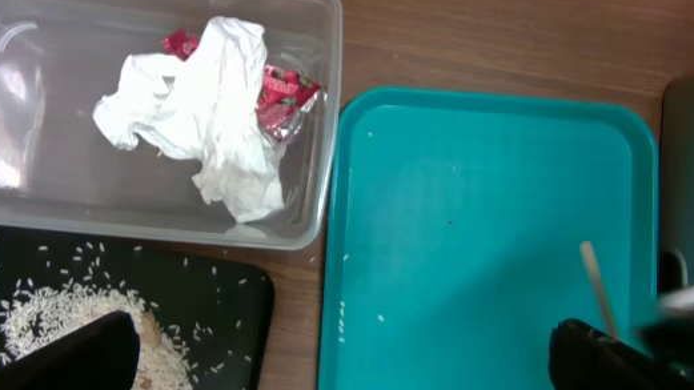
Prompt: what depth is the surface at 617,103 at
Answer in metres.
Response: 0.42 m.

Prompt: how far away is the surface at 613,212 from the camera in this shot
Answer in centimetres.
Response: 41 cm.

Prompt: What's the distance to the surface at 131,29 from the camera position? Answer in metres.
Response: 0.38 m.

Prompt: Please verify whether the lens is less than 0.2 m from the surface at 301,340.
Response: No.

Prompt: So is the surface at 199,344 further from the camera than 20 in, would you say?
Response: No.

